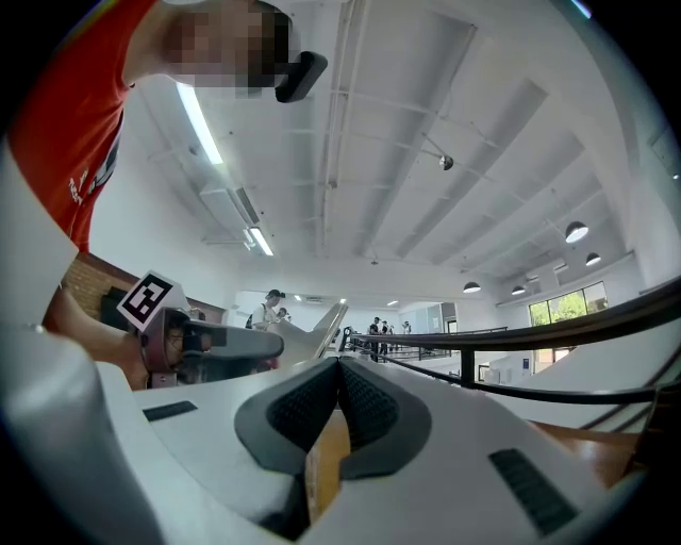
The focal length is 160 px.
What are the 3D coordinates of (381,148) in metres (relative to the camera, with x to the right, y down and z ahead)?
(0.619, -1.934, 2.081)

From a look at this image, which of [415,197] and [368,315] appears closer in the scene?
[415,197]

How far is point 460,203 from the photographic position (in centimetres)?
292.4

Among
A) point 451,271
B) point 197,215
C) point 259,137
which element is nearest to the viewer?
point 259,137

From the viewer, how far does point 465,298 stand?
16.789 feet

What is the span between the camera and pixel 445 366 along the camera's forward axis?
171.99 inches

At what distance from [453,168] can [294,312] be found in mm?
5345

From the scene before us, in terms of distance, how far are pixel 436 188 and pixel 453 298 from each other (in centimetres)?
408.3

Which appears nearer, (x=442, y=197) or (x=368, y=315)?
(x=442, y=197)

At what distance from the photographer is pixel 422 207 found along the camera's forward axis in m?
3.257

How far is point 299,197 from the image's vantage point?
288.2cm

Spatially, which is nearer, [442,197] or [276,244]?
[442,197]

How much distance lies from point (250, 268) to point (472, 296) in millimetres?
7976

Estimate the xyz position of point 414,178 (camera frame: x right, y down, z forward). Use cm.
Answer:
(136.2, -177.7, 259.3)

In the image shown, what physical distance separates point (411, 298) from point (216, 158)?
18.649 feet

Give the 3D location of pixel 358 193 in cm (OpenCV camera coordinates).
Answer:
(32.4, -156.0, 291.9)

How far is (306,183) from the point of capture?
8.312 feet

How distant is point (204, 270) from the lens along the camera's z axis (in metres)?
3.173

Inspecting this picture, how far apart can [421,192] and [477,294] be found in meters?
4.984

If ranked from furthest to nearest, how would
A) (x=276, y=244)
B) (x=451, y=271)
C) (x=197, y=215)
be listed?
(x=451, y=271) → (x=276, y=244) → (x=197, y=215)

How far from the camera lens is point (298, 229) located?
377.8cm

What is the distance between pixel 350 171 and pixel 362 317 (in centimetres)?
438.4

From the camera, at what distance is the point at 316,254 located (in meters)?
4.822
